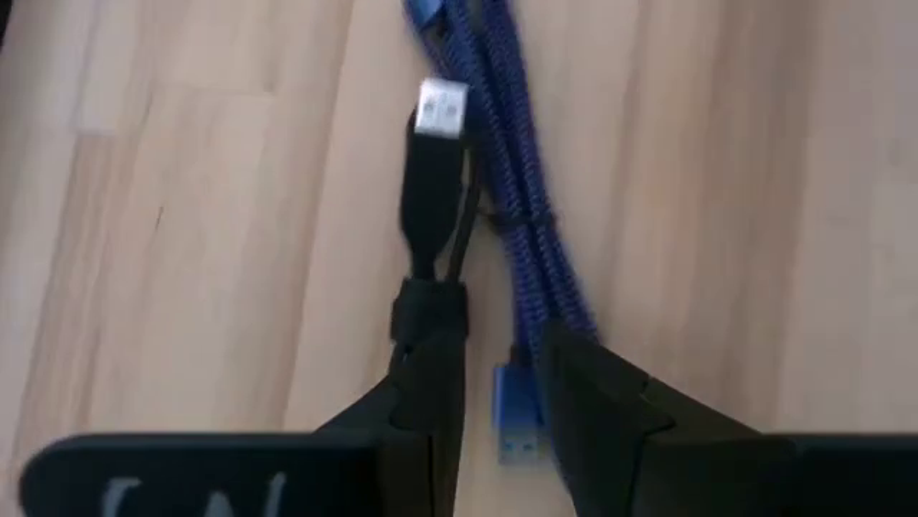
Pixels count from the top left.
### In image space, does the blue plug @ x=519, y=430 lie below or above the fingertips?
Below

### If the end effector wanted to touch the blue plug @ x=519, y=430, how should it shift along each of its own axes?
Right: 0.006 m, down: 0.032 m and forward: 0.008 m

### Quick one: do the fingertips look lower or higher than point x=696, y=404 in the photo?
Higher

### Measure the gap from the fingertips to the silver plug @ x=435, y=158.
~0.052 m

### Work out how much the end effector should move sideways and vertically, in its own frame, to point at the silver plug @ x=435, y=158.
Left: 0.018 m and up: 0.039 m

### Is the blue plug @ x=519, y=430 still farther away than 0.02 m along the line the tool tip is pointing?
No

